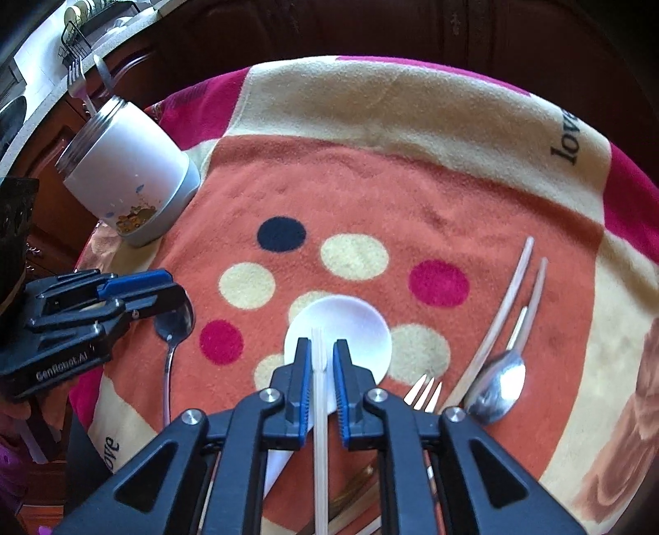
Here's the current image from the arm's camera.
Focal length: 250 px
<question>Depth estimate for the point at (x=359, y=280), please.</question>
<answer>The point at (x=359, y=280) is at a depth of 14.0 cm.</answer>
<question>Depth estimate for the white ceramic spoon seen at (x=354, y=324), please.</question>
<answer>The white ceramic spoon seen at (x=354, y=324) is at a depth of 12.7 cm.</answer>
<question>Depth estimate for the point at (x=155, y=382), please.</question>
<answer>The point at (x=155, y=382) is at a depth of 15.1 cm.</answer>
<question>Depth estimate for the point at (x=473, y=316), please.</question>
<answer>The point at (x=473, y=316) is at a depth of 11.6 cm.</answer>
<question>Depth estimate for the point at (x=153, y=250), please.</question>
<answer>The point at (x=153, y=250) is at a depth of 19.8 cm.</answer>
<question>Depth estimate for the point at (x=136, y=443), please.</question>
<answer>The point at (x=136, y=443) is at a depth of 13.6 cm.</answer>
